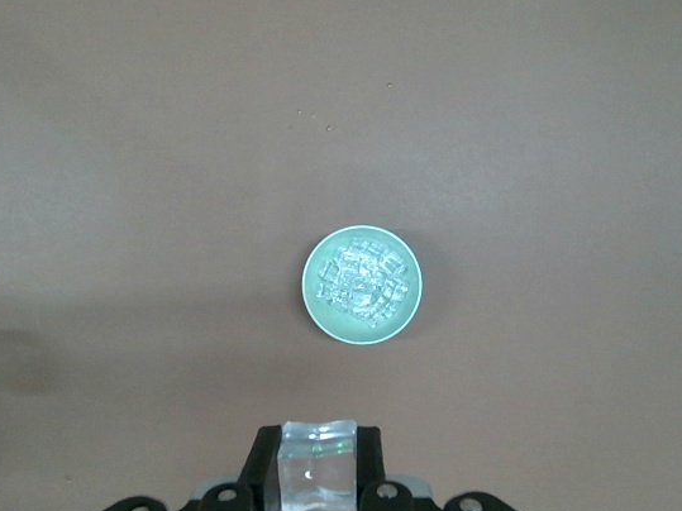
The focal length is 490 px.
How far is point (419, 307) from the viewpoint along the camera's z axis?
59.7 centimetres

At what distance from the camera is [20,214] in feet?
2.009

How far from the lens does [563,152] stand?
0.579m

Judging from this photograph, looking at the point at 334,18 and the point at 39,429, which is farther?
the point at 39,429

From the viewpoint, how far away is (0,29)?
599mm

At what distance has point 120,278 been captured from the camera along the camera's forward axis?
612mm

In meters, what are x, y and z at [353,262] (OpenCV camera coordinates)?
(0.015, 0.008, 0.573)

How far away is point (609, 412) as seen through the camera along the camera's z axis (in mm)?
594

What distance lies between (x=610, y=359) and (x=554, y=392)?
0.079 m

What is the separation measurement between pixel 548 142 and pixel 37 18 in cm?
62.5

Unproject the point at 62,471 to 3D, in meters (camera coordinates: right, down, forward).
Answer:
(-0.364, 0.282, 0.631)

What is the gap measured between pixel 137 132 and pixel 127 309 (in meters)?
0.218

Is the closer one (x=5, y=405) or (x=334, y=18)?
(x=334, y=18)

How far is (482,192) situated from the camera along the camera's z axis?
23.06 inches

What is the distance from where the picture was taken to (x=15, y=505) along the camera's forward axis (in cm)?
63.7

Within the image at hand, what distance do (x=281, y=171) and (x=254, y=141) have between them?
1.89 inches
